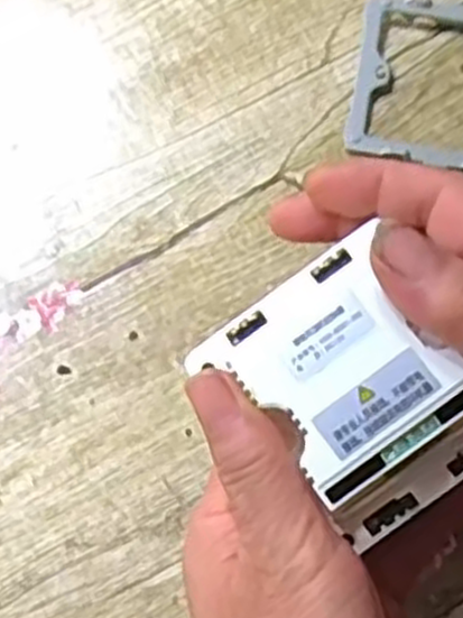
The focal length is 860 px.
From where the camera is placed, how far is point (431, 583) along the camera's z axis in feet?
1.10

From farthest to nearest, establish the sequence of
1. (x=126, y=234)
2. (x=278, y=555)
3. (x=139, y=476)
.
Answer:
(x=126, y=234) > (x=139, y=476) > (x=278, y=555)

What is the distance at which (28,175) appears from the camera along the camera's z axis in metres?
0.39

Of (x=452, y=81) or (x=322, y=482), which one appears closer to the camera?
(x=322, y=482)

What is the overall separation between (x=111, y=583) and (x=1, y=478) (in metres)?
0.06

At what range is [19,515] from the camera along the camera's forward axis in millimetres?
340

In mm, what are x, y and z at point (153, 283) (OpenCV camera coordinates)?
(-34, -11, 373)

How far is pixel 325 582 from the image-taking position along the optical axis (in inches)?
9.56

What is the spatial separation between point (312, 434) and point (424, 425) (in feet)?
0.11

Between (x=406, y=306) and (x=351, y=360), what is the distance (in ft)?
0.08

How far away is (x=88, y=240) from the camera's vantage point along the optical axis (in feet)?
1.24

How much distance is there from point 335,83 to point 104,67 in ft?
0.36

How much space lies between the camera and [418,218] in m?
0.29

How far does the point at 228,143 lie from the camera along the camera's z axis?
0.40m

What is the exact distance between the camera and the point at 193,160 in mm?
392

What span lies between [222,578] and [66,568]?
0.328ft

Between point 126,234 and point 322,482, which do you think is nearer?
point 322,482

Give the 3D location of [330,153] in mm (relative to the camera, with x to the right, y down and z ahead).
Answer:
(45, -70, 394)

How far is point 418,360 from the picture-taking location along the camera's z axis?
26.2 cm

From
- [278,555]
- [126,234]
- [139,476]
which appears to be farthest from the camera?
[126,234]

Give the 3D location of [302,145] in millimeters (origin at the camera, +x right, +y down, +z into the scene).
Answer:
(32, -74, 395)

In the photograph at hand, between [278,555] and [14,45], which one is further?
[14,45]

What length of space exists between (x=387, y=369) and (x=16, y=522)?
6.55 inches
